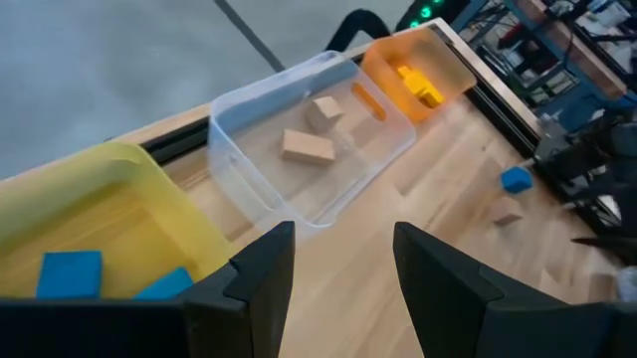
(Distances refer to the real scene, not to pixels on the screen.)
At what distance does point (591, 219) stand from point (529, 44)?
2.583 meters

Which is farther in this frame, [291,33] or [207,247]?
[291,33]

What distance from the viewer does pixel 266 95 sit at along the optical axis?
0.330m

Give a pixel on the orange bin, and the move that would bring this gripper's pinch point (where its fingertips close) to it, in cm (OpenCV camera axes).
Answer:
(418, 64), offset (16.0, -22.4, 44.8)

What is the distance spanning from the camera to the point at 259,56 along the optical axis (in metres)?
1.636

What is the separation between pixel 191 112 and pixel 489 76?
0.646 m

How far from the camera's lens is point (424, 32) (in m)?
0.535

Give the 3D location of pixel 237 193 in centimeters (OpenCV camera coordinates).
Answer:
(-7.5, 1.0, 29.2)

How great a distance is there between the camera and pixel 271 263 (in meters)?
0.073

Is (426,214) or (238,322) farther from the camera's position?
(426,214)

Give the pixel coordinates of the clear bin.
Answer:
[273,175]

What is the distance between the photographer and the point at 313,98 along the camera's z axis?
0.413 m

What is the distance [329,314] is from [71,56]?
1.435m

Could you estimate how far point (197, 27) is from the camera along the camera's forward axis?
1.541 m

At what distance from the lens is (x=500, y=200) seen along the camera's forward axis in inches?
19.17

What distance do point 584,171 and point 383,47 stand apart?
1.398ft

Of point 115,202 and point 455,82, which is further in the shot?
point 455,82

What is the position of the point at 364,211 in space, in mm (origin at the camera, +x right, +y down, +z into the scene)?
(51, 34, 374)

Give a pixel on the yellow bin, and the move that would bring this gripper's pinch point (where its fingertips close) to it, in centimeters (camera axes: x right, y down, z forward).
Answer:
(120, 213), offset (-17.2, 0.6, 15.1)

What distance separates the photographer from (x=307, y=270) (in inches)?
12.14
